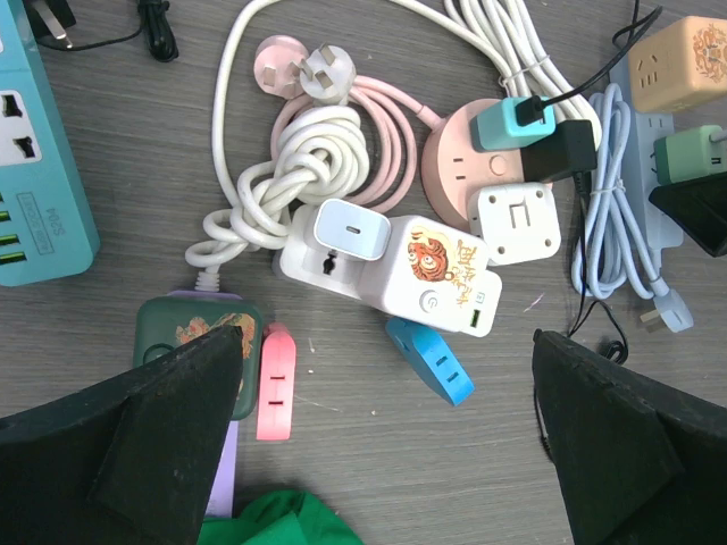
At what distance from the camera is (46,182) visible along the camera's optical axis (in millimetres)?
255

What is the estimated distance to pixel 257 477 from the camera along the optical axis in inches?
12.97

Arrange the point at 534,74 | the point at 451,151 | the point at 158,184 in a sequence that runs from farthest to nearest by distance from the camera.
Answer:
the point at 534,74
the point at 451,151
the point at 158,184

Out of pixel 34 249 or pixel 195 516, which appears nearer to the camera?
pixel 195 516

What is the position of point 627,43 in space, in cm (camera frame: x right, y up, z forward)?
(22.9, 19.9, 41.0)

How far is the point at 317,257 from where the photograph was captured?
31.3 cm

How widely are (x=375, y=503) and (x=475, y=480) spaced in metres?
0.083

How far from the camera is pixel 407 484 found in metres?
0.361

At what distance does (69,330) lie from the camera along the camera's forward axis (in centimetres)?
29.9

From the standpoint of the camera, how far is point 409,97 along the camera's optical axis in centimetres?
35.4

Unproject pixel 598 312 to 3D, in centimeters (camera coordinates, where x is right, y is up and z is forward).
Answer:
(20.6, -3.5, 41.7)

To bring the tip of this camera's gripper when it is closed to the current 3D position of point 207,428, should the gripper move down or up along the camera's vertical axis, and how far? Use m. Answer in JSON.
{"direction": "down", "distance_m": 0.020}

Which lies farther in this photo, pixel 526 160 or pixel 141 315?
pixel 526 160

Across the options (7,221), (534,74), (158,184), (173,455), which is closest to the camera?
(173,455)

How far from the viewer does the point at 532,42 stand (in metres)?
0.369

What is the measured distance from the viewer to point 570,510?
114 mm

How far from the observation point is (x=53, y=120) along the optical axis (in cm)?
25.8

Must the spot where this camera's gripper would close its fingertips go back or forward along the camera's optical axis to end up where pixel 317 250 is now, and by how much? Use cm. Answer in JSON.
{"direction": "forward", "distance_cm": 16.2}

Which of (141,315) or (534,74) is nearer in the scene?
(141,315)

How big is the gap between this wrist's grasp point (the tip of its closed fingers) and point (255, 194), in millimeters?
164

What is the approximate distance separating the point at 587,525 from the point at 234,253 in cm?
23.9

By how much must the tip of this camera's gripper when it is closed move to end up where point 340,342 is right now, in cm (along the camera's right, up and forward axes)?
(-2.3, -3.1, 20.0)

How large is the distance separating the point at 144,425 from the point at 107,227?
25.0 centimetres

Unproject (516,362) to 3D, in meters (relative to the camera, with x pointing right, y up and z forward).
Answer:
(0.124, -0.073, 0.391)

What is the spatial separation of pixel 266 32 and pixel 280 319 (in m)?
0.196

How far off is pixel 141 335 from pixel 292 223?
4.47 inches

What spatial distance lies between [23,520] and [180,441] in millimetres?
43
